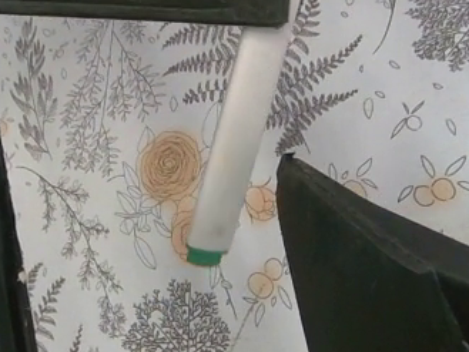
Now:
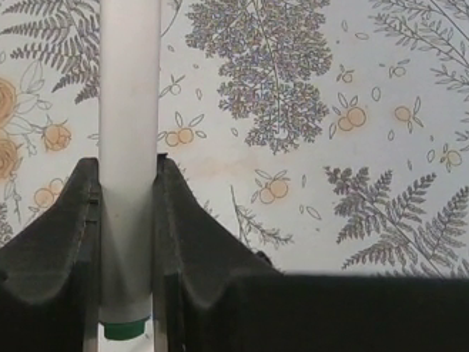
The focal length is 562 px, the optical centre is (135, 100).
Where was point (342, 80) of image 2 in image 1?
out of view
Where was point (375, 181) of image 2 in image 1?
out of view
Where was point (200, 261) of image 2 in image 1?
on the gripper
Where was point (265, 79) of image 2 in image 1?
out of view
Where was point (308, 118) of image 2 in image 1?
out of view
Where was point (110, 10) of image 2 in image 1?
moved
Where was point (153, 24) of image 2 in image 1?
moved
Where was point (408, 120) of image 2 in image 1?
out of view
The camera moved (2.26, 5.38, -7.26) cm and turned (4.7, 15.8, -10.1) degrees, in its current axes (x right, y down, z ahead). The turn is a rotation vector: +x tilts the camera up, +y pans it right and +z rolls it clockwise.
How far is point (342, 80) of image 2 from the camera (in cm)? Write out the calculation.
Match in image 1: out of view, so can't triangulate
Depth ≈ 32.1 cm
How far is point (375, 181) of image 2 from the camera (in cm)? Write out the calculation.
Match in image 1: out of view, so can't triangulate
Depth ≈ 29.2 cm
